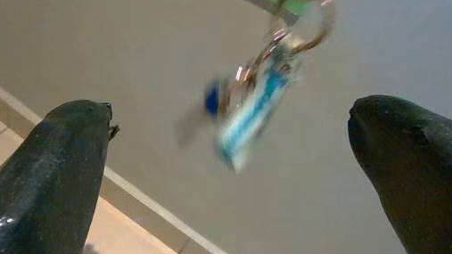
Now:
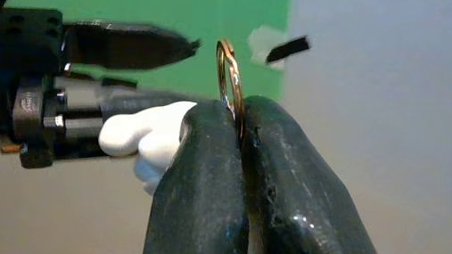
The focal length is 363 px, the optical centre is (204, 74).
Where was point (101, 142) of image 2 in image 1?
moved
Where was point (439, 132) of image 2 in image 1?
[429, 88]
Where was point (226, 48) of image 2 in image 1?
moved
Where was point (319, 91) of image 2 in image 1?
[342, 15]
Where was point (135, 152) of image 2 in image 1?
moved
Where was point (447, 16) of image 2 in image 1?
out of view
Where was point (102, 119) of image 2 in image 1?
moved
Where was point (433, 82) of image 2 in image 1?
[447, 42]
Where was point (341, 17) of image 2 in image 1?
out of view
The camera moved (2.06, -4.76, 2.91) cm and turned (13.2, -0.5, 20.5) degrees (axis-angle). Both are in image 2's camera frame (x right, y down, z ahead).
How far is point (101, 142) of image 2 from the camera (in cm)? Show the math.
Same point in image 1: it moved, so can't triangulate
Depth by eye ≈ 12.8 cm
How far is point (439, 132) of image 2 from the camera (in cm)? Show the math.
Same point in image 1: (429, 88)
Lens distortion: small
Without the rotation = (429, 88) rotated by (-13.2, 0.5, -20.5) degrees = (441, 89)
Shift in y = 89 − 132 = -43 px
Pixels from centre = 89 − 74 = 15 px
Depth = (focal length × move down − pixels from centre × move ahead) / shift = (363 × (-4.76) − 15 × 2.91) / (-43) = (-1727.88 − 43.65) / (-43) = -1771.53 / (-43) = 41.2 cm
